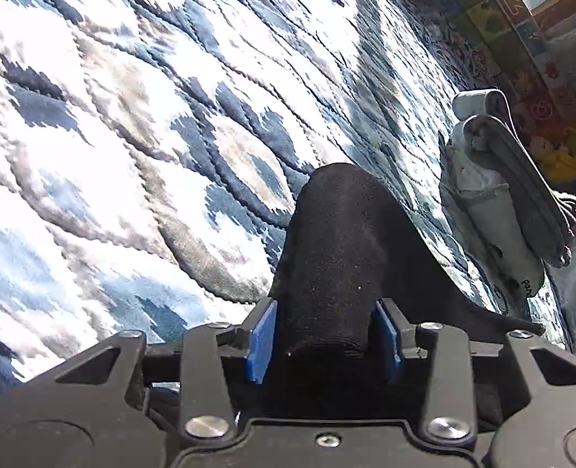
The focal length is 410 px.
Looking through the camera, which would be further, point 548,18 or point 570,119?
point 570,119

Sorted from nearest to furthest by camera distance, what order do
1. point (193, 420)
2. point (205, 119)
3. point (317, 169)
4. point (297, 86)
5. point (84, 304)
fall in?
point (193, 420)
point (84, 304)
point (205, 119)
point (317, 169)
point (297, 86)

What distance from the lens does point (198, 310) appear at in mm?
140

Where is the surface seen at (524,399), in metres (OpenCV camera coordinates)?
(0.045, 0.033, 0.065)

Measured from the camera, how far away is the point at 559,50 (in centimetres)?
135.4

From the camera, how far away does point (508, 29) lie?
4.595 ft

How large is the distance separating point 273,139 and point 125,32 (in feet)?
0.32

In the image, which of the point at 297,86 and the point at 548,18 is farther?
the point at 548,18

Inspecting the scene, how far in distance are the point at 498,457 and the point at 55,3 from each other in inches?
8.22

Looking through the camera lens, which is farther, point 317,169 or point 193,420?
point 317,169

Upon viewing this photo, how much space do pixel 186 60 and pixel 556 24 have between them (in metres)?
1.87

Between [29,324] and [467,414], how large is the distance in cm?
10.8

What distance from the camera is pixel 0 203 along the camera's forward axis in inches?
3.92

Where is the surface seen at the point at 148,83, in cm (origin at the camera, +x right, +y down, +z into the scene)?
(-6.3, -6.5, 16.3)

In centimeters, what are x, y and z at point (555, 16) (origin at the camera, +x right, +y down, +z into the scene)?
(115.3, -95.3, 131.3)

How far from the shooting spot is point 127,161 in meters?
0.14

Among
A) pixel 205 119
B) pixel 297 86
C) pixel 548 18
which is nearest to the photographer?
pixel 205 119

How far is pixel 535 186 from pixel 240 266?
0.45 m

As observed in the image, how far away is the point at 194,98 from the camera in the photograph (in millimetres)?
182

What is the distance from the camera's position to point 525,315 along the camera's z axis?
0.50 metres

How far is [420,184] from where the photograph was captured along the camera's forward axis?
1.254ft

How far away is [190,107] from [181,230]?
0.06 m

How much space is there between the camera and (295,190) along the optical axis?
21.7 centimetres
